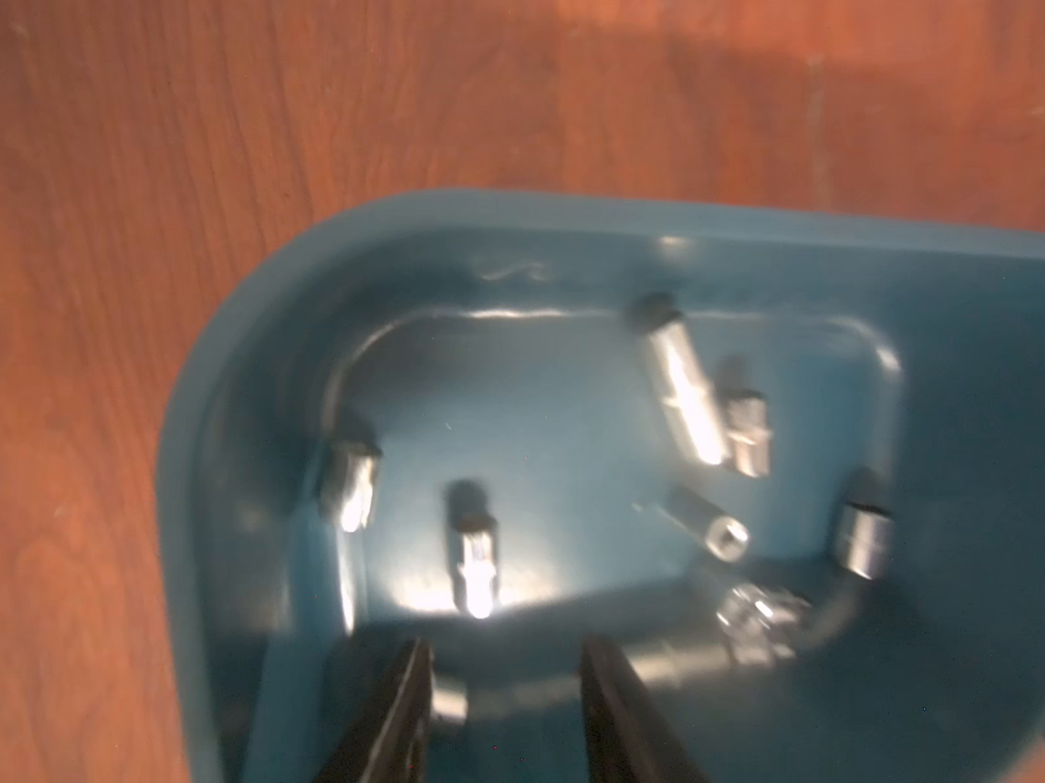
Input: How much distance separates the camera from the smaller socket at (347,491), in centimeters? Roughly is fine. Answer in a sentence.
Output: The estimated depth of the smaller socket at (347,491) from the camera is 13 cm.
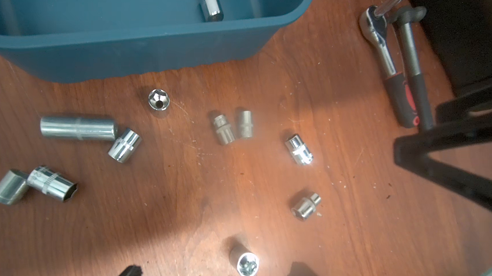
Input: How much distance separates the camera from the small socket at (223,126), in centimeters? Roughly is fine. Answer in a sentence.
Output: The estimated depth of the small socket at (223,126) from the camera is 18 cm.
